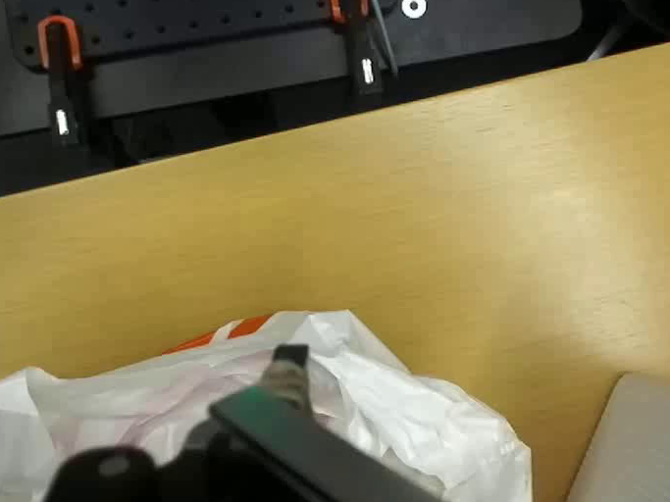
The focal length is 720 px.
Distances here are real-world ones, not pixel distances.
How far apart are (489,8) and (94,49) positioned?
0.322 meters

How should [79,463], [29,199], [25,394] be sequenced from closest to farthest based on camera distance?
[79,463], [25,394], [29,199]

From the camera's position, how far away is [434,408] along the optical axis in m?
0.444

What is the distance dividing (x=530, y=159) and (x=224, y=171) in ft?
0.768

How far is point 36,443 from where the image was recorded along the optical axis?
0.444m

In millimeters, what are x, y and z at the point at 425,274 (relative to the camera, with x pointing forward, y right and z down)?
(548, 69, 18)

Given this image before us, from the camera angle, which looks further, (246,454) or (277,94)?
(277,94)

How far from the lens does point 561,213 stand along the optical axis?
1.803 ft

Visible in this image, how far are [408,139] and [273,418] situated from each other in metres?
0.459

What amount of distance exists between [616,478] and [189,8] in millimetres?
483

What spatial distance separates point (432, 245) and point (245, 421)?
44.9cm

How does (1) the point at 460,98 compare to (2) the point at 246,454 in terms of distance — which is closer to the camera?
(2) the point at 246,454

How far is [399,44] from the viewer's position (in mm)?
597

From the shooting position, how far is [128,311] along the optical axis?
547mm

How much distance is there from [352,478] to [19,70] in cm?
58.7

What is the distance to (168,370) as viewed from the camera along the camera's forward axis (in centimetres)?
46.4

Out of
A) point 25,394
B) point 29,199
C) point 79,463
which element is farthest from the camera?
point 29,199

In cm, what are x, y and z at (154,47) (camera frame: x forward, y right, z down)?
(58.8, -14.3, -16.2)

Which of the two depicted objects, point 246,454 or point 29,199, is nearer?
point 246,454

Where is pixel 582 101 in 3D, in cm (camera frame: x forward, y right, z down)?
(55.1, 19.1, -11.6)

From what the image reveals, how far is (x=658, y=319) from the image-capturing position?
0.548 metres

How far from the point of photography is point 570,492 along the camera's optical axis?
544 millimetres

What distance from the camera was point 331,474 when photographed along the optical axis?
95mm
